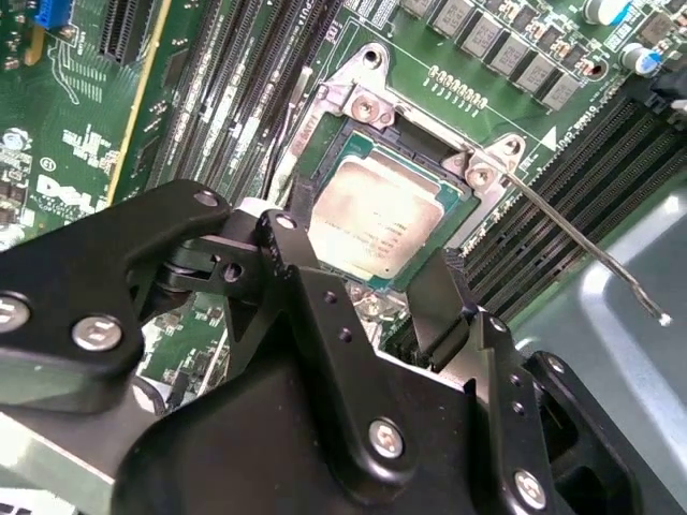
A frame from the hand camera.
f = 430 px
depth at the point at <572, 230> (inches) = 4.5
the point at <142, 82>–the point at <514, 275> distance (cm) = 14.9
